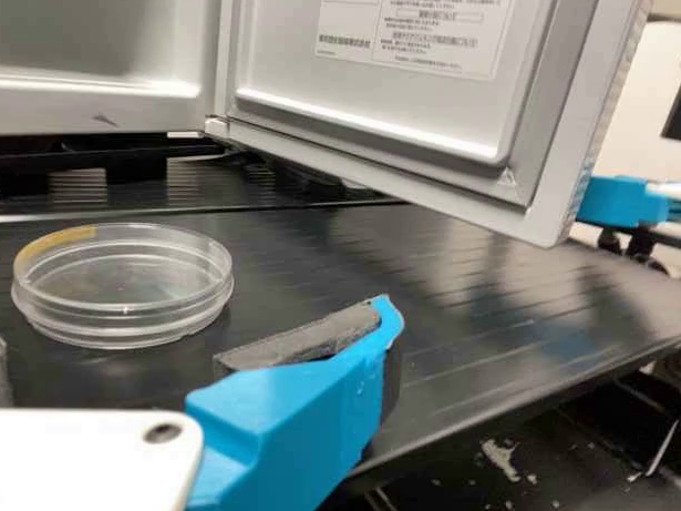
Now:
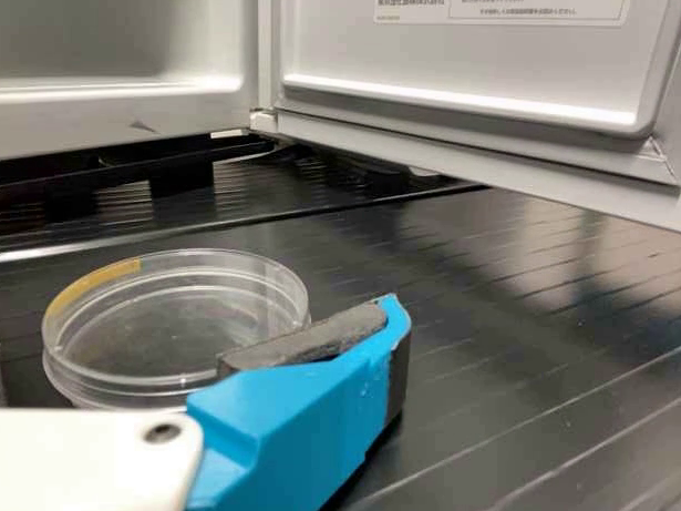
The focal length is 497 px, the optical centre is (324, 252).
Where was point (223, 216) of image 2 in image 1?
[173, 205]
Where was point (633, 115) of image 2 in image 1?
[495, 150]
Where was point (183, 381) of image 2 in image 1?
[125, 309]
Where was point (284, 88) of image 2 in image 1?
[236, 100]
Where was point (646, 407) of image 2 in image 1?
[473, 360]
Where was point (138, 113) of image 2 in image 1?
[102, 108]
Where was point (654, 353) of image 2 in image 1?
[494, 329]
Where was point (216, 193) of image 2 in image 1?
[168, 185]
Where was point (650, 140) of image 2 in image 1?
[506, 170]
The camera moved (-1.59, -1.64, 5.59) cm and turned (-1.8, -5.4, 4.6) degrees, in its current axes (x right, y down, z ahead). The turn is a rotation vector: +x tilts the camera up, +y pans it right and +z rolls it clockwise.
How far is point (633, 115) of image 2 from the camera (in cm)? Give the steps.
Match in image 1: (495, 150)
Lens distortion: small
With the camera's turn undone = (495, 150) rotated by (1.8, 5.4, -4.6) degrees = (541, 113)
Shift in x = 541 − 633 = -92 px
Pixels from centre = 541 − 324 = 217 px
Depth = (focal length × move right − pixels from centre × move ahead) / shift = (497 × (-1.59) − 217 × 5.59) / (-92) = (-790.23 − 1213.03) / (-92) = -2003.26 / (-92) = 21.8 cm
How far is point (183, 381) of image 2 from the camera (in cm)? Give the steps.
Match in image 1: (125, 309)
Lens distortion: small
With the camera's turn undone = (125, 309) rotated by (1.8, 5.4, -4.6) degrees = (182, 305)
Shift in y = 305 − 381 = -76 px
Pixels from centre = 305 − 252 = 53 px
Depth = (focal length × move down − pixels from centre × move ahead) / shift = (497 × (-1.64) − 53 × 5.59) / (-76) = (-815.08 − 296.27) / (-76) = -1111.35 / (-76) = 14.6 cm
